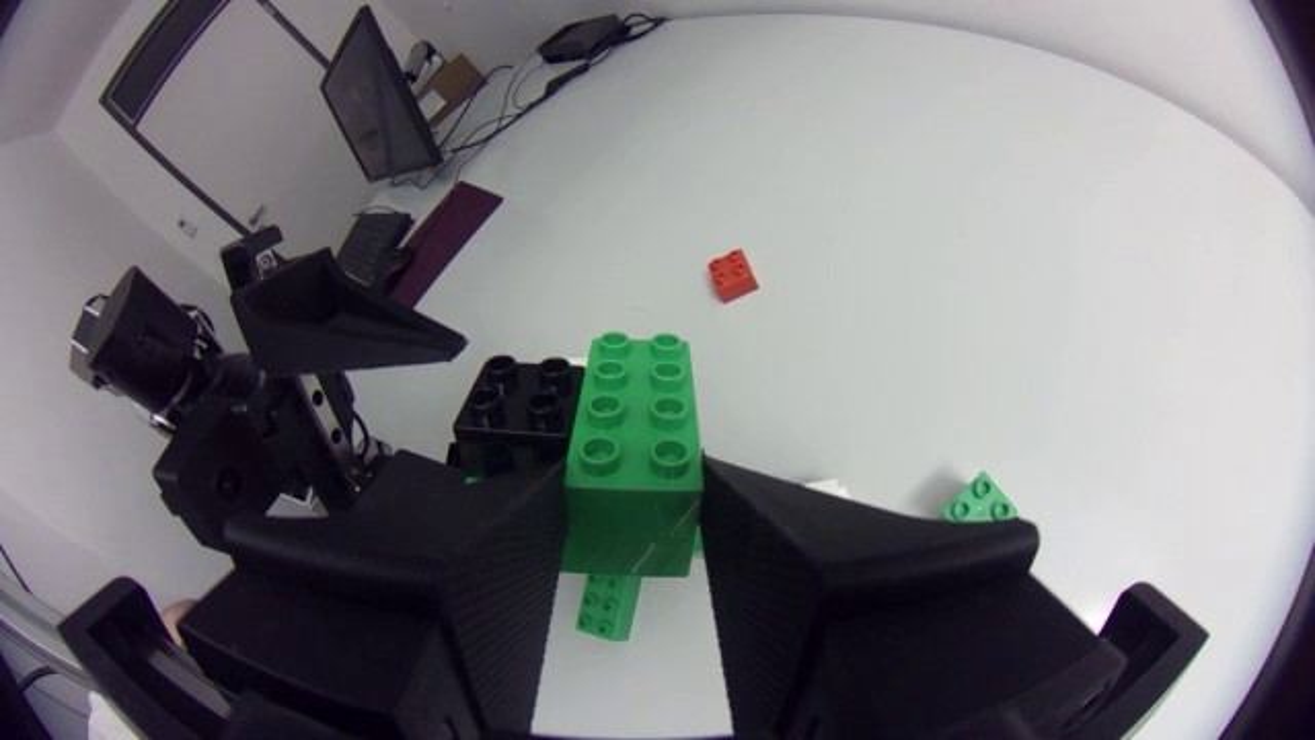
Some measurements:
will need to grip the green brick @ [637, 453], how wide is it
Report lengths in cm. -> 3.0
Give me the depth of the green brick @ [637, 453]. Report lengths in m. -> 0.106
